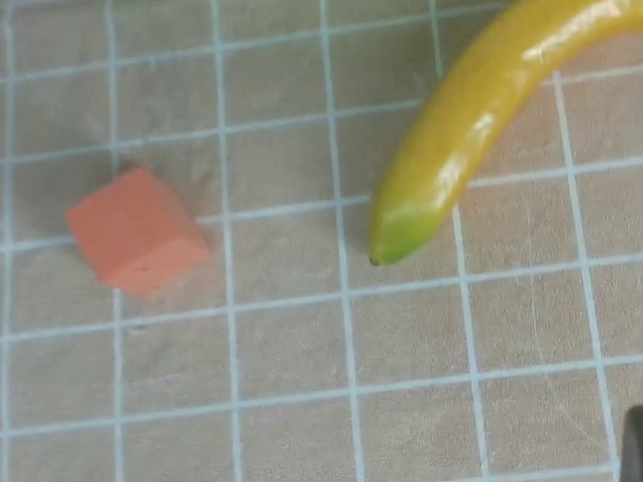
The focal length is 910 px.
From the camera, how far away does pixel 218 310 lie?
38.3 cm

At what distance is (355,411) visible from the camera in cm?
35.9

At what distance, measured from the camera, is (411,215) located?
0.35 meters

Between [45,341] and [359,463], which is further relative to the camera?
[45,341]

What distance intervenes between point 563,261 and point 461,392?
0.07 m

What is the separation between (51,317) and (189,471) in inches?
3.54

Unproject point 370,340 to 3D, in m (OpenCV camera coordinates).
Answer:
(0.020, 0.040, 0.364)

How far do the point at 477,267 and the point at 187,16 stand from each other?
6.93 inches

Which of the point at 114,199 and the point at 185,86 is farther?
the point at 185,86

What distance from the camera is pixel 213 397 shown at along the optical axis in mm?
375

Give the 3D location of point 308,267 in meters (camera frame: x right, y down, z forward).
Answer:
(-0.005, 0.011, 0.378)

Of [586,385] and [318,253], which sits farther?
[318,253]

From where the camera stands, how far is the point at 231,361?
0.38m

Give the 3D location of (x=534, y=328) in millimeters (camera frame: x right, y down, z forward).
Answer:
(83, 34, 349)

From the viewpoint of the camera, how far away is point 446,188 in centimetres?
34.5

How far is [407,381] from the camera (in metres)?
0.36

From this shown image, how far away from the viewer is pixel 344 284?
14.68 inches

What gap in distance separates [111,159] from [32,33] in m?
0.07

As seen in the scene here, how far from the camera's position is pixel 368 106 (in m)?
0.39

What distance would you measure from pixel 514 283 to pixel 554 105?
77 millimetres

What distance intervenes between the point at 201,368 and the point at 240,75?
12.9 cm
